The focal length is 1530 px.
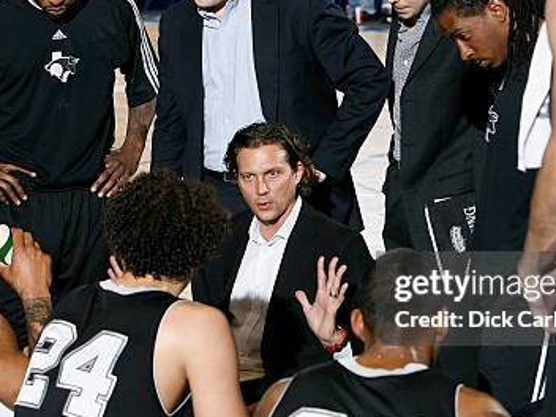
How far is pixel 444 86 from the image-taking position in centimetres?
520

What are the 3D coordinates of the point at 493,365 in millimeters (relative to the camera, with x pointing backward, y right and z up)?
(-4591, 647, -471)

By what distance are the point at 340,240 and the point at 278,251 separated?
0.71ft

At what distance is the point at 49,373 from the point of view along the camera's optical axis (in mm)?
3563

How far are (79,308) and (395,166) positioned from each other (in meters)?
2.36

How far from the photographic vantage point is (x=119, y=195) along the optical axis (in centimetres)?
378

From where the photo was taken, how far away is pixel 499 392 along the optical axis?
4.58 meters

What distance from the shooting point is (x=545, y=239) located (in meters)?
3.07

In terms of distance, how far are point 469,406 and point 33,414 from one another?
104 centimetres

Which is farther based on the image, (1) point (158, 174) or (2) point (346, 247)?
(2) point (346, 247)

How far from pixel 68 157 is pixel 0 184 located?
0.88 ft

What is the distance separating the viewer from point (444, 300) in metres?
3.83

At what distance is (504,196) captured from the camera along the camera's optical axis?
4183 millimetres

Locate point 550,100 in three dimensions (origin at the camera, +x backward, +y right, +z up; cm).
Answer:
(-303, 54, 21)

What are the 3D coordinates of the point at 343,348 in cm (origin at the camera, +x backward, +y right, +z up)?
(-457, 20, -42)

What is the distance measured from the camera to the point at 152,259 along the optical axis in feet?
12.0

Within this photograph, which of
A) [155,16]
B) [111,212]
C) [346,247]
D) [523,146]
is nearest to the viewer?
[523,146]

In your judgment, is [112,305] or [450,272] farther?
[450,272]

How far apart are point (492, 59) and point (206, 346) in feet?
4.64

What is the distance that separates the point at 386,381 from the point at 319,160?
2.27 metres

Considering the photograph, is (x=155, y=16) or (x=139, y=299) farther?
(x=155, y=16)

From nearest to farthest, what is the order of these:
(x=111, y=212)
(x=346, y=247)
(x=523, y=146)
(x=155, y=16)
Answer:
(x=523, y=146) → (x=111, y=212) → (x=346, y=247) → (x=155, y=16)

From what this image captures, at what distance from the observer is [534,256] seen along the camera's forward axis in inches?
123
